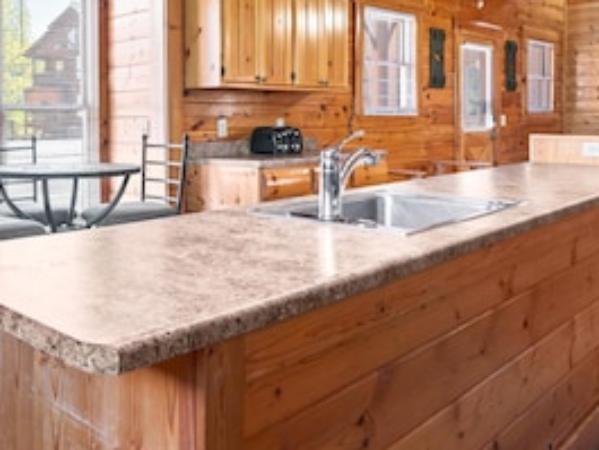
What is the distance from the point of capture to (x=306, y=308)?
3.81 ft

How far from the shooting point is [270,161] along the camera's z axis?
4.05m

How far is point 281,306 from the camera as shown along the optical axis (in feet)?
3.60

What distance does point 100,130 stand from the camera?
175 inches

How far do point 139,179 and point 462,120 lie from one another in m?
4.03

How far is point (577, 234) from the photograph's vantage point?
2.44 m

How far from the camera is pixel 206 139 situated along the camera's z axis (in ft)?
14.2

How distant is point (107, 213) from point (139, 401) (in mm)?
2444

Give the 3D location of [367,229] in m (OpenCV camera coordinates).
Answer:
(0.15, 0.00, 1.70)

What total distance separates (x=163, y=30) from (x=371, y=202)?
2.18m

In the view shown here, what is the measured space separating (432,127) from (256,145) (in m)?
2.66

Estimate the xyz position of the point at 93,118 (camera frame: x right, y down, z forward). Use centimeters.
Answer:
(-146, -75, 440)

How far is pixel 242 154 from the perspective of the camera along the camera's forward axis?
4599 millimetres

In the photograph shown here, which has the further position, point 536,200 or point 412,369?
point 536,200

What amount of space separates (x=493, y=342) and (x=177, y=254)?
96 centimetres

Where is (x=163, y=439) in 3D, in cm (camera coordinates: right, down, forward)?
(-22, 34, 107)

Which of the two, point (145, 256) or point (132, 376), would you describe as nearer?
point (132, 376)

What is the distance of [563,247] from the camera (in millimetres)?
2334

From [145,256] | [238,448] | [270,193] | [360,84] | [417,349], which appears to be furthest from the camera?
[360,84]

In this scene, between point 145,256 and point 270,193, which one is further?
point 270,193

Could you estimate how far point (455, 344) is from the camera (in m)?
1.73

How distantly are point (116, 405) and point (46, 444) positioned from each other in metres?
0.27

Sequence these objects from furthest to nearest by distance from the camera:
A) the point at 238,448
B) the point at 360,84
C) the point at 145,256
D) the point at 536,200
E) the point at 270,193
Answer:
the point at 360,84 → the point at 270,193 → the point at 536,200 → the point at 145,256 → the point at 238,448
